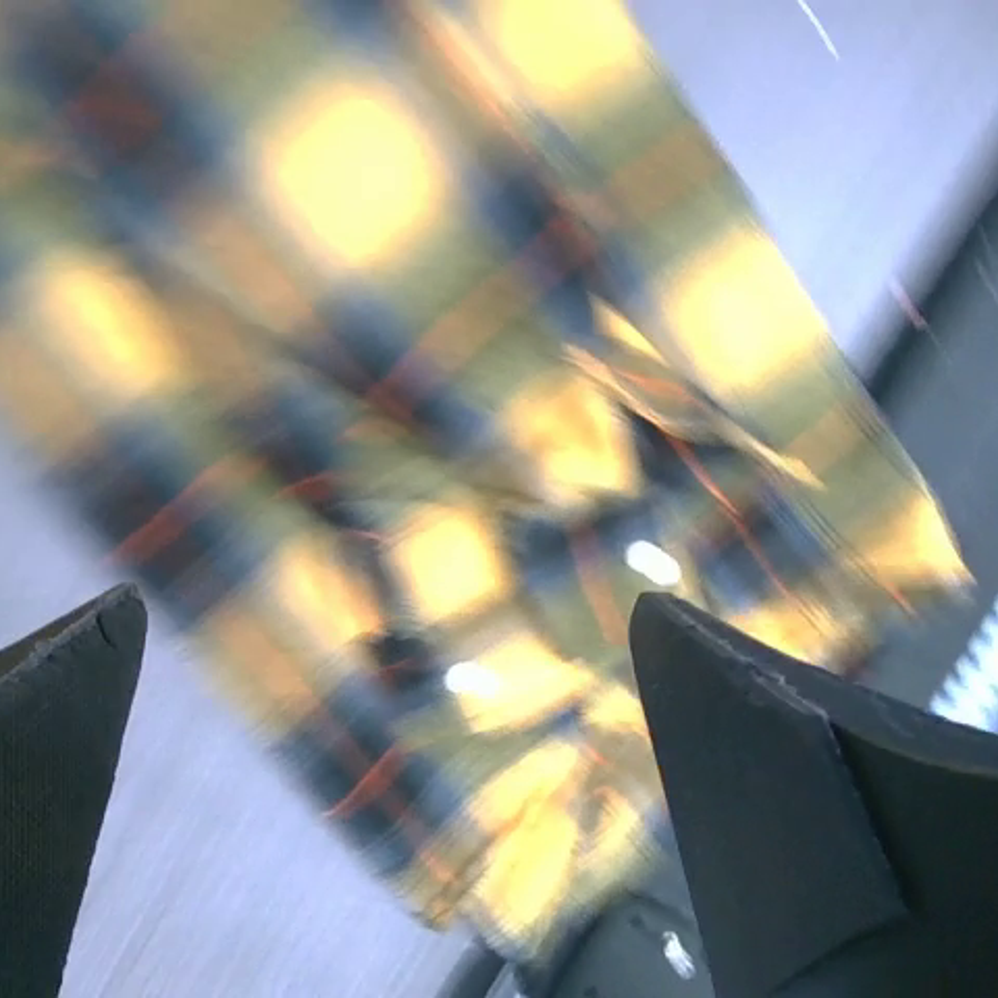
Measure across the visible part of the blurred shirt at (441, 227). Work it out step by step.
Physical size ~ 28.5 cm
Edges: (92, 533), (649, 46)
Apparent size = sqrt((649 - 92)**2 + (533 - 46)**2) = 740 px
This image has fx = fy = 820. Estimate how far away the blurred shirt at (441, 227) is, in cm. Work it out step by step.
Distance from the camera = focal length * physical size / apparent size = 820 * 28.5 / 740 = 31.6 cm
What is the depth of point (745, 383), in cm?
35.1
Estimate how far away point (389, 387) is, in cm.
31.4
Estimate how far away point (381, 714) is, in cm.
34.9
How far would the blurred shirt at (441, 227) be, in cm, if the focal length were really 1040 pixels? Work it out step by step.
Distance from the camera = focal length * physical size / apparent size = 1040 * 28.5 / 740 = 40.1 cm
